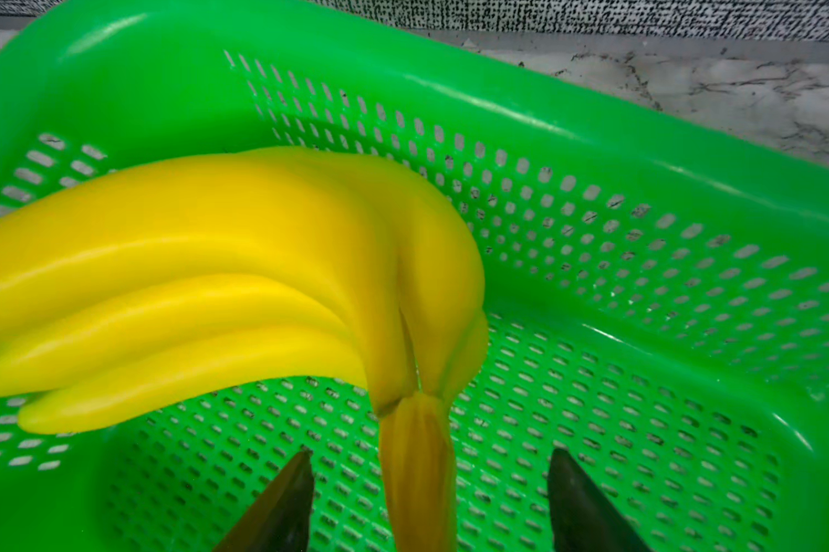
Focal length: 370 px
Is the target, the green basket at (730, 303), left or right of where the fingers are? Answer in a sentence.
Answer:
To line up with the green basket, the gripper must shift right.
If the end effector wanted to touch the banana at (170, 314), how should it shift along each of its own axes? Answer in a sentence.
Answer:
The fingertips will meet the banana at (170, 314) after a gripper-frame move of 0.079 m left, 0.026 m up and 0.029 m forward.
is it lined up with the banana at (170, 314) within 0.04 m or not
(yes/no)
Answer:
No
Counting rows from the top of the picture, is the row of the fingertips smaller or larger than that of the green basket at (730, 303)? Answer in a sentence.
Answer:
The row number is larger for the fingertips.
